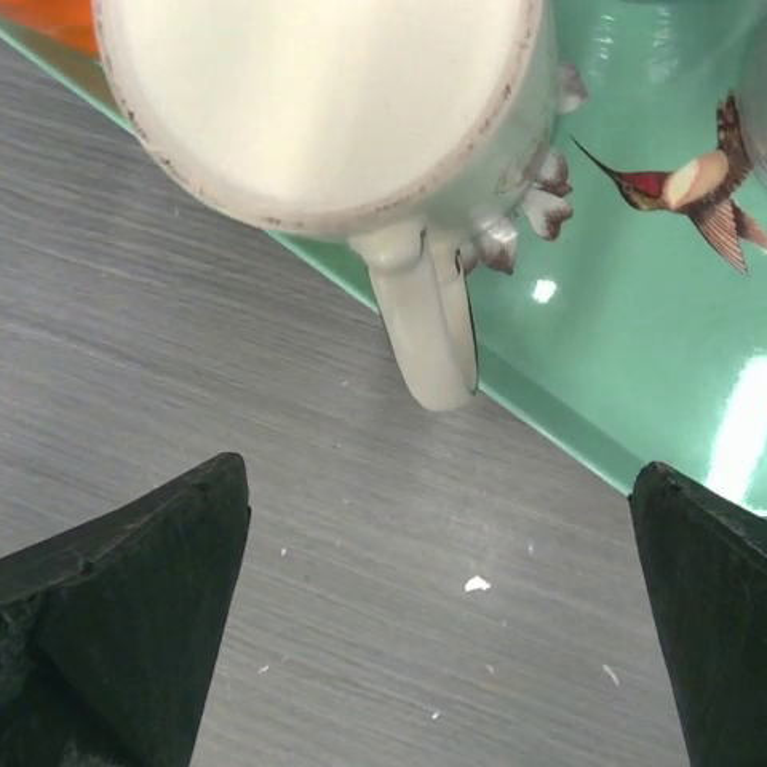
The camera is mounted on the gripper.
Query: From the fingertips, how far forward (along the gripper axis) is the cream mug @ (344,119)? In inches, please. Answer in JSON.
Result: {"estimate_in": 2.2}
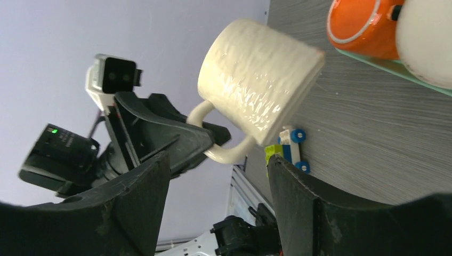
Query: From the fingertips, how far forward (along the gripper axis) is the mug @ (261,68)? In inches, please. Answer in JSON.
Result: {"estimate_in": 2.5}
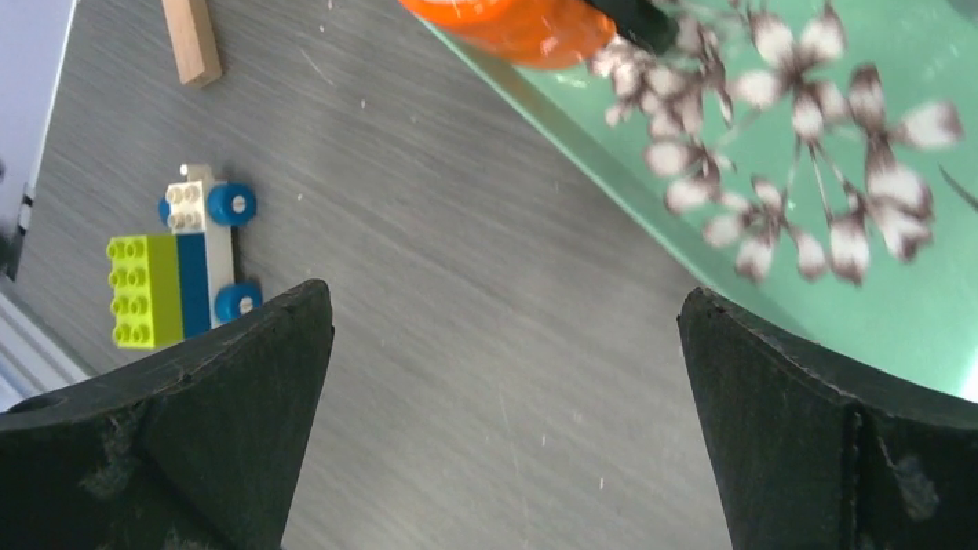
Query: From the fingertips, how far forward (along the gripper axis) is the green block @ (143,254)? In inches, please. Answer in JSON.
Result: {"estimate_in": 4.7}
